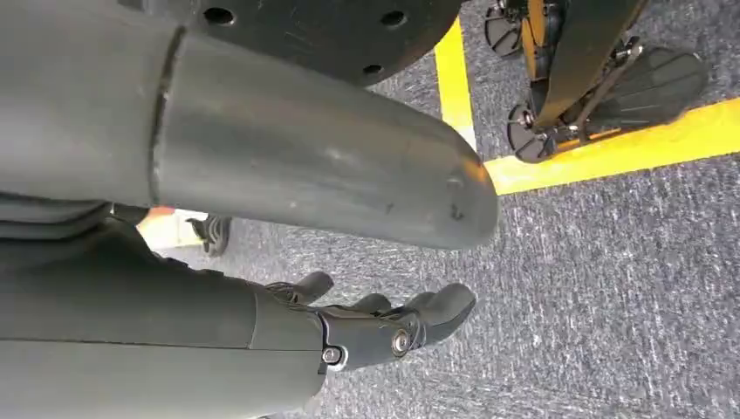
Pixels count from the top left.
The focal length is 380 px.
> What's the distance to the spot at pixel (707, 269) from the camera position (centimeters)? A rough figure will do. Spell it out.
forty-five centimetres
> Is the spot at pixel (560, 154) in excess of 30 centimetres from the lens? Write 1 for yes and 0 for no.
1
> From the camera's point of view, is the spot at pixel (455, 388) or the spot at pixel (578, 276) farther away?
the spot at pixel (455, 388)
> Quick check: how far is the spot at pixel (560, 154) from the spot at pixel (578, 276) (centimeters)? A rough figure will do. Spell it out.
eighteen centimetres
> Which is the far one, the spot at pixel (393, 264) or the spot at pixel (556, 183)?
the spot at pixel (393, 264)
